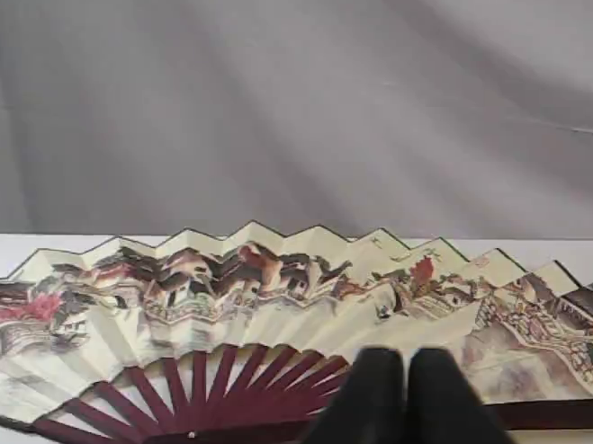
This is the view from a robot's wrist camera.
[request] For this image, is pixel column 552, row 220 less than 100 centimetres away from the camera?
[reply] no
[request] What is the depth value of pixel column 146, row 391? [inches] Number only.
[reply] 19.9
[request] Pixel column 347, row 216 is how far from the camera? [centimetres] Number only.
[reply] 153.9
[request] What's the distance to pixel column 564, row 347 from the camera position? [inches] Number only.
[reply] 19.3
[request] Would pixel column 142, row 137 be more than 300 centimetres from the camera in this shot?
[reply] no
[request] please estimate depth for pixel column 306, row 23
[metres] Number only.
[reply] 1.409
